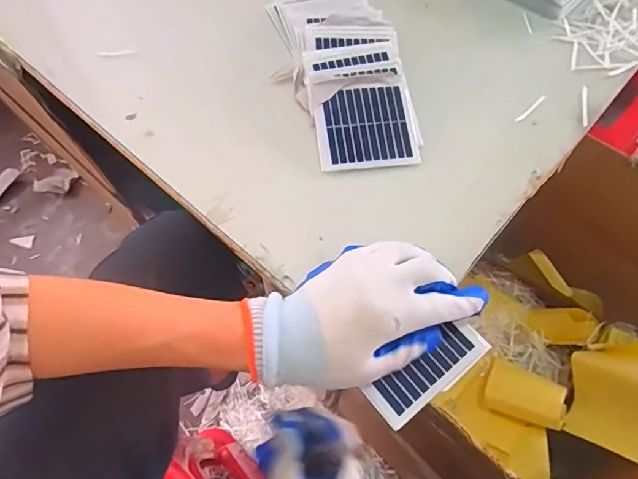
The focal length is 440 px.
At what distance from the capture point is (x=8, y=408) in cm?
31.0

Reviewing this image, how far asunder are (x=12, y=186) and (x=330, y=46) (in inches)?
51.78

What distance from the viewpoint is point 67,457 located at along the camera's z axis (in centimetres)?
40.3

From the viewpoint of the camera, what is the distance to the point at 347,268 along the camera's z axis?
0.30 meters

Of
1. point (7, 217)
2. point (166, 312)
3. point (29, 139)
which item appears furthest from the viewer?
point (29, 139)

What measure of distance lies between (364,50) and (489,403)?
611 millimetres

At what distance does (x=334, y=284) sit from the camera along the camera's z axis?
296 millimetres

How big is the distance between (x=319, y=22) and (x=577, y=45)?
11.86 inches

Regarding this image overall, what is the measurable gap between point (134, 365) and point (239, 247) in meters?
0.12

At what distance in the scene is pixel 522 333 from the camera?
85.0cm

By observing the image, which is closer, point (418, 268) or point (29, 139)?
point (418, 268)

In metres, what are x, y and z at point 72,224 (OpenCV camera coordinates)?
(-0.742, -0.045, 1.312)

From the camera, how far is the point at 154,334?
0.28 m

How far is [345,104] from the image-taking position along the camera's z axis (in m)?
0.42

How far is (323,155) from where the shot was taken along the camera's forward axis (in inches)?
16.08

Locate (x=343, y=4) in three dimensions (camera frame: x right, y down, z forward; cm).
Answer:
(2.8, -26.5, 49.2)

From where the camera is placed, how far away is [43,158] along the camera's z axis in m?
1.42

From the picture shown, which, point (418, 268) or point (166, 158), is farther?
point (166, 158)

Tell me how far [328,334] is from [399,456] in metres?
0.80

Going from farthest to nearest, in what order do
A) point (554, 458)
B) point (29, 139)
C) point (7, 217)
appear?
1. point (29, 139)
2. point (7, 217)
3. point (554, 458)

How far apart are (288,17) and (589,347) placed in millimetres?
737

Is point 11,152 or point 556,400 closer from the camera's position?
point 556,400

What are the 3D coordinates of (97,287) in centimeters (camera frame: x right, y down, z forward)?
(-15.5, 3.4, 30.4)
